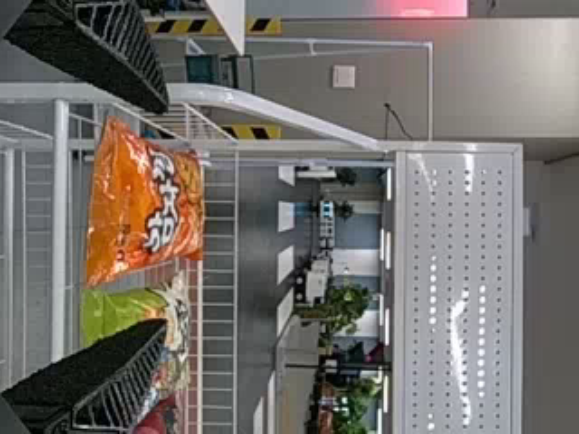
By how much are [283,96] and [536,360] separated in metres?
2.657

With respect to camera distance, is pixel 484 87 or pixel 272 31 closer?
pixel 484 87

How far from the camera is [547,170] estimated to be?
2696mm

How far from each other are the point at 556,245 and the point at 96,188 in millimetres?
2976

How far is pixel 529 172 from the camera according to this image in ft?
9.333

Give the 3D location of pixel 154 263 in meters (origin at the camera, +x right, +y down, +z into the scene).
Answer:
(-0.160, 0.055, 0.486)

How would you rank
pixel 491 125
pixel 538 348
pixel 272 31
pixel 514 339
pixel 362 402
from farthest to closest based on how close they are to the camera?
pixel 362 402, pixel 538 348, pixel 272 31, pixel 491 125, pixel 514 339

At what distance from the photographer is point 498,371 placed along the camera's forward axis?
0.558 metres

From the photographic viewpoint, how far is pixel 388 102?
2145 mm

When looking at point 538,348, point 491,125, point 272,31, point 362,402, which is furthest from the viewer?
point 362,402

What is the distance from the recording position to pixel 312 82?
221.3 cm

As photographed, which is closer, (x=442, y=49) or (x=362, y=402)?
(x=442, y=49)

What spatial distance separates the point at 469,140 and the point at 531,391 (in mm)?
2104

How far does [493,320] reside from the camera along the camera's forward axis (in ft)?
1.842

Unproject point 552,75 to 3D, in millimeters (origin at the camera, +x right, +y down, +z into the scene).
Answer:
(1442, -780, 2000)

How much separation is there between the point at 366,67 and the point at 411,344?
6.265 ft

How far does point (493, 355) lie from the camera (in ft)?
1.836

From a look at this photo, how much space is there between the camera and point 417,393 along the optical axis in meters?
0.568

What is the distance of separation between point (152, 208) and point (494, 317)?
49.8cm

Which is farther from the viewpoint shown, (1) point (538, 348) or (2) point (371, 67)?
(1) point (538, 348)

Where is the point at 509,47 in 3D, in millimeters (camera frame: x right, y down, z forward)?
(1214, -937, 2041)

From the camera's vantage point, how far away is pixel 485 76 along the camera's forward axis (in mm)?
2057

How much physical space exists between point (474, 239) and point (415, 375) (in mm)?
222
